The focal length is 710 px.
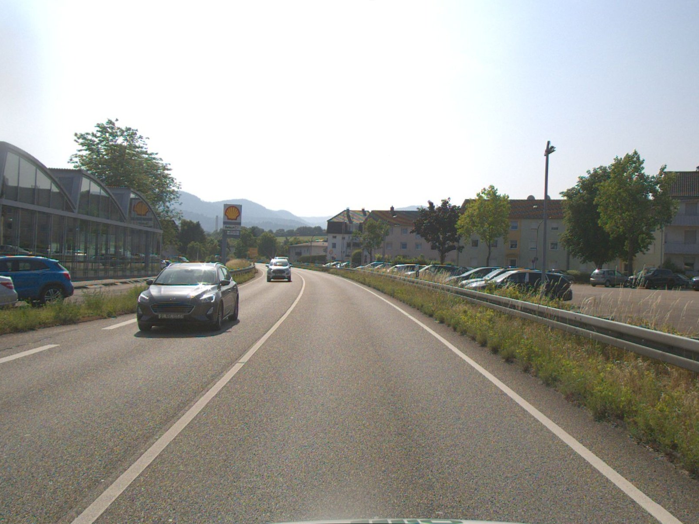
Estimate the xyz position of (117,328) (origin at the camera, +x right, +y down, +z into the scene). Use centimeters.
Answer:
(-555, 152, 1706)

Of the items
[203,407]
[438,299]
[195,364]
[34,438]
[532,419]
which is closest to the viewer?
[34,438]

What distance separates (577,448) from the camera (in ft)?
19.5

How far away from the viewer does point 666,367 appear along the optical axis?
7945 mm

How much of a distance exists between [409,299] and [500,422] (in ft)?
61.2

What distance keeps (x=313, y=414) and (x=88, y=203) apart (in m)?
43.5

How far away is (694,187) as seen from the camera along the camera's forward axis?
74.5 metres

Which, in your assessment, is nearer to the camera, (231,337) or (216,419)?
(216,419)

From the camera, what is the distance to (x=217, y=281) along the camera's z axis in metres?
18.5

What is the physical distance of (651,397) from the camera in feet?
21.6

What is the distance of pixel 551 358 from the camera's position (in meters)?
9.62

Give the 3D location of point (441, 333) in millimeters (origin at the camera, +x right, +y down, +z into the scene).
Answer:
(2026, 1510, 15497)

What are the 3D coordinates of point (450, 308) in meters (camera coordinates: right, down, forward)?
(2.69, 1.20, 18.77)

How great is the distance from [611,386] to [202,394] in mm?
4640

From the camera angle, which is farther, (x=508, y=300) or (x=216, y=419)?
(x=508, y=300)

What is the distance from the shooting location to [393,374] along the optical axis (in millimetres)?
9902

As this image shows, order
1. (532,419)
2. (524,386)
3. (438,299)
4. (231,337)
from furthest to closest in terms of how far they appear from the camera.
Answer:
(438,299), (231,337), (524,386), (532,419)

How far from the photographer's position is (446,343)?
1354cm

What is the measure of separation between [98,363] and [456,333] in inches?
299

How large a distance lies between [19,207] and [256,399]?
109 ft

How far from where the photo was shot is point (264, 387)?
874 centimetres

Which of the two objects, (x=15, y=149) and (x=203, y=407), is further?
(x=15, y=149)

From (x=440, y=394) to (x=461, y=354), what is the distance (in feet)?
12.1
